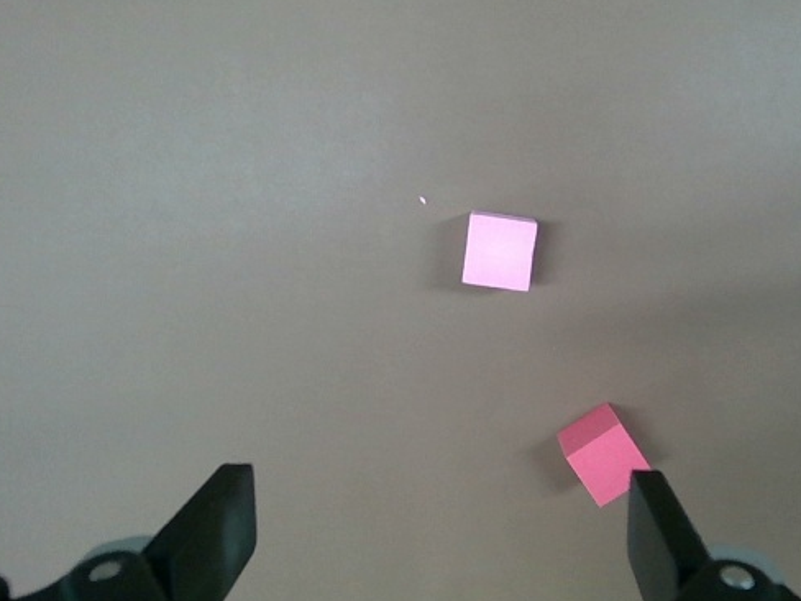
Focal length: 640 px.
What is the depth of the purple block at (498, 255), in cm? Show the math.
Physical size ≈ 6.3 cm
Endpoints: (495, 286), (504, 216)
Apparent size = √((504 − 495)² + (286 − 216)²) = 71 px
Distance = focal length × physical size ÷ apparent size = 640 × 6.3 ÷ 71 = 56.8 cm
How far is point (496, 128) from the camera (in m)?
0.611
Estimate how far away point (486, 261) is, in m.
0.567
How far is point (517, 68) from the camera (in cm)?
60.4
